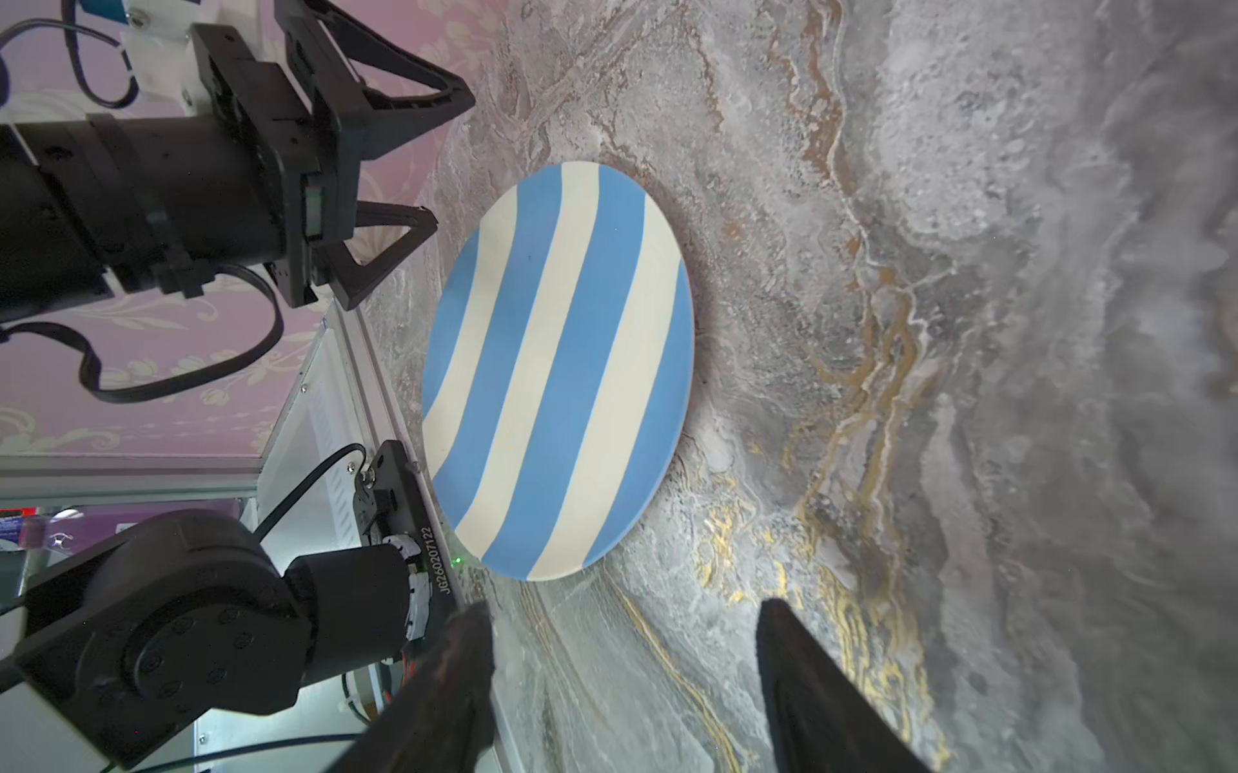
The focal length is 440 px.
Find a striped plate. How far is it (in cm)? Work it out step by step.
Pixel: (561, 336)
Opposite edges: (523, 578), (593, 163)
Span in pixels = √((593 − 523)² + (578 − 163)²) = 421 px
Physical span ≈ 19.5 cm
Distance from the camera = focal length × physical span ÷ span in pixels = 440 × 19.5 ÷ 421 = 20.4 cm
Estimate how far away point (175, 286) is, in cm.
17.2
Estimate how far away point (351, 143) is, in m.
0.167
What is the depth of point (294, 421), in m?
0.466
